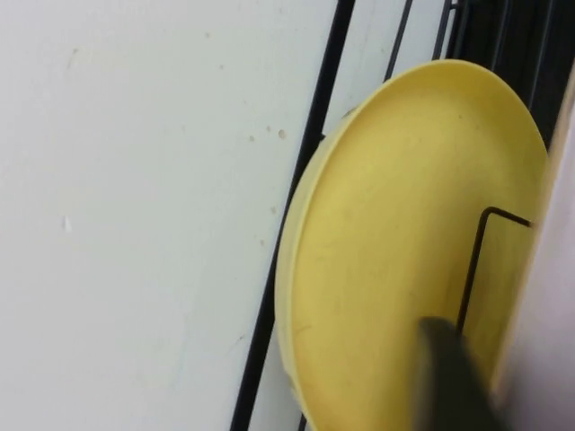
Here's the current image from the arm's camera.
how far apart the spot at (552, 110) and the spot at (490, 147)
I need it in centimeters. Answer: Estimated: 9.7 centimeters.
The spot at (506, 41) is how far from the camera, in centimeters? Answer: I'd say 41.1 centimeters.
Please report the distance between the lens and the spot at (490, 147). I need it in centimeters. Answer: Roughly 31.1 centimeters.
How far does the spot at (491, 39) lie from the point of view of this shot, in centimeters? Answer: The camera is 42.0 centimeters from the spot at (491, 39).
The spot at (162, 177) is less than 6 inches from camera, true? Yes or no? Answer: No.
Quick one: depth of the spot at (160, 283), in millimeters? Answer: Around 284 millimeters.
